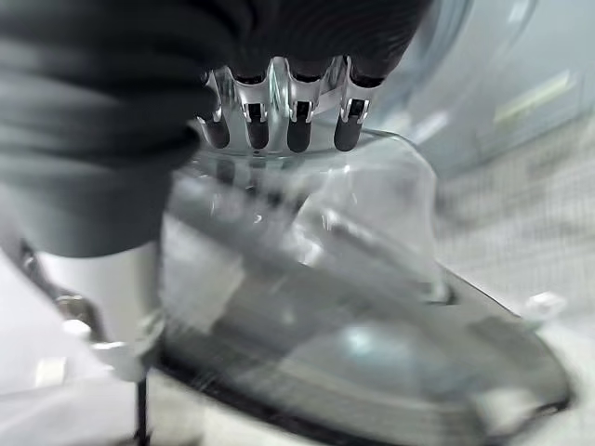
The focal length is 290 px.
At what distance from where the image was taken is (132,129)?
0.165ft

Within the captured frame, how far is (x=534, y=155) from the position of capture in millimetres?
500

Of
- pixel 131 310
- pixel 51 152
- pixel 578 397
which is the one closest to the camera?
pixel 51 152

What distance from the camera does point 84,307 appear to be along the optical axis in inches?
2.48

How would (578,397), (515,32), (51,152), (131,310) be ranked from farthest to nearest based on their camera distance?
(578,397) > (515,32) > (131,310) > (51,152)

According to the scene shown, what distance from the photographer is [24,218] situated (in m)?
0.052

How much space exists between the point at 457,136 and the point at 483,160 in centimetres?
13.6

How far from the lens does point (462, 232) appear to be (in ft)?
1.805

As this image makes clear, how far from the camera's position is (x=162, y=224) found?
0.067m

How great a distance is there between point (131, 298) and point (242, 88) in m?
0.114

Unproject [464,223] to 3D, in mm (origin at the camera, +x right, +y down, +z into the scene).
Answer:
(338, -24, 551)

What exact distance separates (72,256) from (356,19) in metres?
0.078

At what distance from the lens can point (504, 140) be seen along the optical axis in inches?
19.66

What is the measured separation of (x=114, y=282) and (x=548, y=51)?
49.6 centimetres

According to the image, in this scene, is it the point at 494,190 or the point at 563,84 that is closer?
the point at 563,84

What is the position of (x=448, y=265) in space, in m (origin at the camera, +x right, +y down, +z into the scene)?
(0.311, 0.055, 0.556)

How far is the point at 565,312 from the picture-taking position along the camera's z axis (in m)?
0.435

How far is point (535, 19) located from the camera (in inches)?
11.69

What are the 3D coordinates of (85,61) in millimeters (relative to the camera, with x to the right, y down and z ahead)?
(-28, -25, 42)

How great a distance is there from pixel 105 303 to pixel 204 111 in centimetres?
4.6

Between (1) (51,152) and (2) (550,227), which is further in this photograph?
(2) (550,227)

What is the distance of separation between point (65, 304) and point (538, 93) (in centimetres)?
56.5

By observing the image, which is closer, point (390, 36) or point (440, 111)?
point (390, 36)
